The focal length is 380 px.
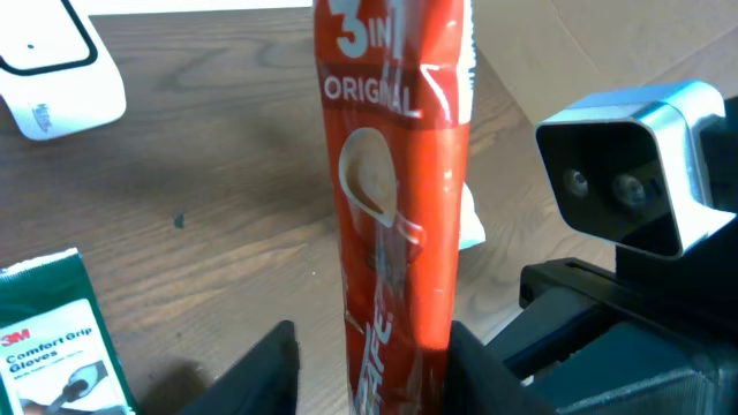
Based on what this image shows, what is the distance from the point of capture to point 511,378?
0.07 m

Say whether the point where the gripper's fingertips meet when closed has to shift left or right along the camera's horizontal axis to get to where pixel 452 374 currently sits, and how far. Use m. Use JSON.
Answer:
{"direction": "right", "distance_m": 0.018}

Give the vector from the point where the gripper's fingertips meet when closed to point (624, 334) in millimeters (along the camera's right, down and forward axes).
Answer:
(72, 2, 9)

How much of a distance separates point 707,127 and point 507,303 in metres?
0.53

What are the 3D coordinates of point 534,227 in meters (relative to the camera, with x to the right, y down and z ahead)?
(0.301, 0.035, 0.692)

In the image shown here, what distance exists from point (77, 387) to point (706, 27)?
37.26 inches

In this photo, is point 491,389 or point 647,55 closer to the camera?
point 491,389

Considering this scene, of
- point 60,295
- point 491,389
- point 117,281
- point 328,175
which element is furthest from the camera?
point 328,175

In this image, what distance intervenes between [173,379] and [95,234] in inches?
5.88

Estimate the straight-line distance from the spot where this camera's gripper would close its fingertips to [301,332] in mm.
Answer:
328

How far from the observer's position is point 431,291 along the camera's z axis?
68mm

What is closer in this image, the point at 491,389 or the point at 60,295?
the point at 491,389

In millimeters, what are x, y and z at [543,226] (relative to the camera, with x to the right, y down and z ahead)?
(326, 34, 709)

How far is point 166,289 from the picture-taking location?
0.35m

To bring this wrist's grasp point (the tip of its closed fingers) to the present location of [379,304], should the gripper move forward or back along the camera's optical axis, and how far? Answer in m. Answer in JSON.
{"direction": "back", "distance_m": 0.020}

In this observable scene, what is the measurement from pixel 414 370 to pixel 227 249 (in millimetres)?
357

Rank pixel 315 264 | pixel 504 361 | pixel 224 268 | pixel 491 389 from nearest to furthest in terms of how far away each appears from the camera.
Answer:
pixel 491 389 → pixel 504 361 → pixel 224 268 → pixel 315 264

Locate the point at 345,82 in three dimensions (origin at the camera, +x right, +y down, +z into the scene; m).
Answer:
(-0.004, -0.021, 0.063)

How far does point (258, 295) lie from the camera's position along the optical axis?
392 millimetres

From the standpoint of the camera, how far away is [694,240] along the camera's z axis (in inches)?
3.75

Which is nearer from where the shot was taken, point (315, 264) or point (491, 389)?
point (491, 389)

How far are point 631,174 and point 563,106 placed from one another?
2.631 ft

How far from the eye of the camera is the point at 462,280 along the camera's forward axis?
54.6 centimetres

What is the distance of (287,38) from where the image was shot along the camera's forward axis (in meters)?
0.56

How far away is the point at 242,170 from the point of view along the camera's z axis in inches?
17.29

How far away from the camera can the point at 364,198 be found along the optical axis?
69 millimetres

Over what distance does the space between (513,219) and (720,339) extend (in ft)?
1.95
